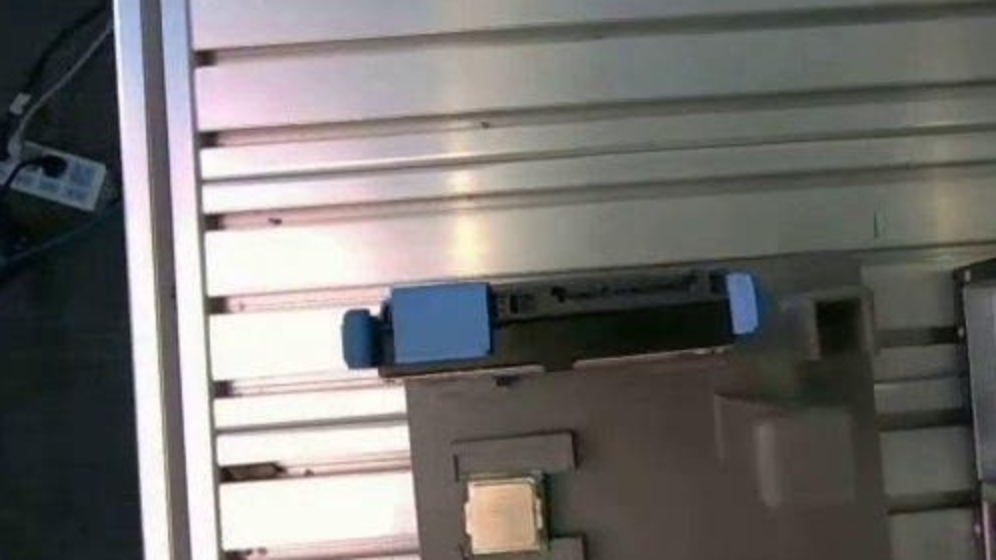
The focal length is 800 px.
If something were placed exactly halfway between the grey fixture and the small square chip @ (x=503, y=517), would it appear to the right of the grey fixture?
no
The arm nudges the grey fixture directly toward the small square chip @ (x=503, y=517). In which image direction does the grey fixture move, right or left?
left
